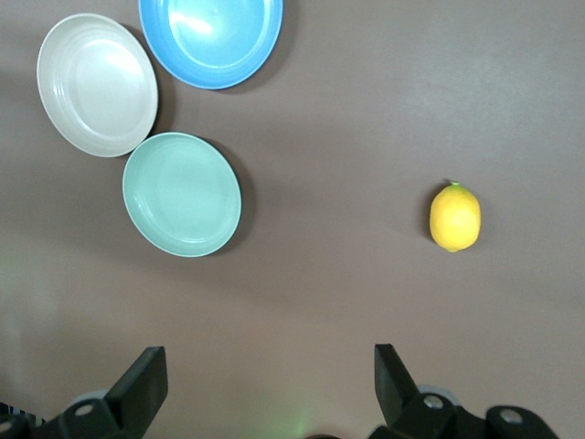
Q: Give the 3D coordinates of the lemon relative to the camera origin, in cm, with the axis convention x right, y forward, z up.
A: (20.1, 44.0, 0.8)
